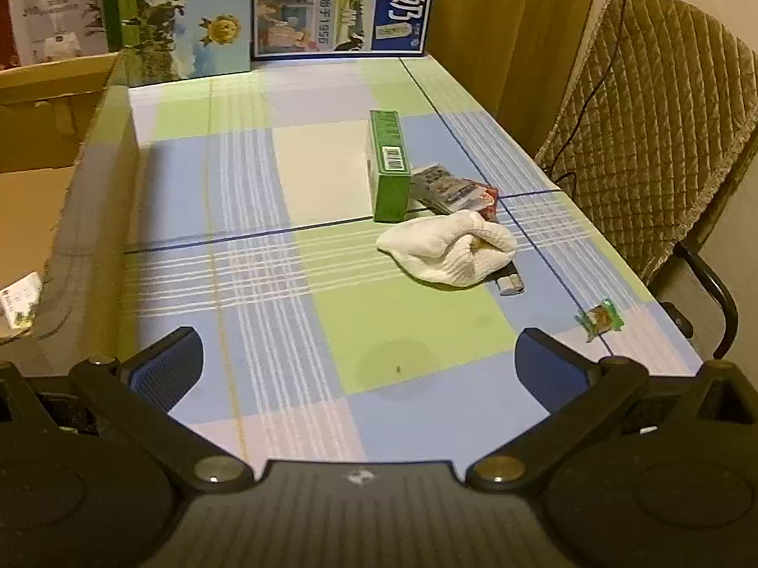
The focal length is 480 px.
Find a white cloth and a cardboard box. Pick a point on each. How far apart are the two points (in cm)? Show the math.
White cloth: pixel (456, 249), depth ≈ 38.6 cm
Cardboard box: pixel (52, 0), depth ≈ 48.3 cm
Difference across the image ≈ 56.8 cm
Depth difference = 48.3 - 38.6 = 9.7 cm
Distance = √(difference across the image² + depth difference²) = √(56.8² + 9.7²) = 57.6 cm
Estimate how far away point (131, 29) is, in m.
0.558
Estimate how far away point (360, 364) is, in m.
0.339
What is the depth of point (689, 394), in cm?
6.9
